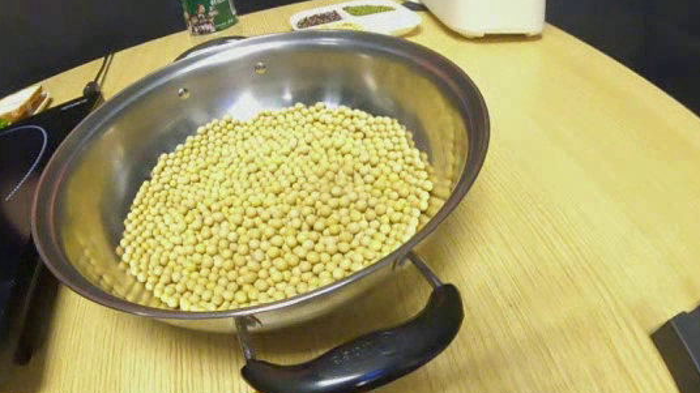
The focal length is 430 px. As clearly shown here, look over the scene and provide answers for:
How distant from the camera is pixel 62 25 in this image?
58.4cm

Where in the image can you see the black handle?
[359,358]

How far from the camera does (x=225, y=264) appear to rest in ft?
0.691

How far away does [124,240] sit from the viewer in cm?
22.9

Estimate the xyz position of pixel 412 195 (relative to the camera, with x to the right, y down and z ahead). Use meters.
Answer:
(0.034, -0.001, 0.227)

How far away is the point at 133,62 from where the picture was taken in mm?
572

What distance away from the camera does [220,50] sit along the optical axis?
294 mm

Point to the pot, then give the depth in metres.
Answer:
[264,179], 0.257 metres

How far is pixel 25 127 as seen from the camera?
0.335 meters

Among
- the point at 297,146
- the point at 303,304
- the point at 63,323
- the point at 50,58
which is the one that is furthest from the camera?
the point at 50,58

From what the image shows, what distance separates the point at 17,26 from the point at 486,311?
0.886m

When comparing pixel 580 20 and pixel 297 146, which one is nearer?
pixel 297 146

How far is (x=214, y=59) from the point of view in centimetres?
29.5

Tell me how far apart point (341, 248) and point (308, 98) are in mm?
154

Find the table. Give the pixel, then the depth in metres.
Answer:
(605, 246), 0.207 metres

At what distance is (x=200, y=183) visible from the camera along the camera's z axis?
0.863ft

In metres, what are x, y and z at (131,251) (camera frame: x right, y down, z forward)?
(-0.130, 0.038, 0.224)

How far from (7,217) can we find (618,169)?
43.5 cm

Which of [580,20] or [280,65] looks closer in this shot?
[280,65]

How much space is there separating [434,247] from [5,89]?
881 mm
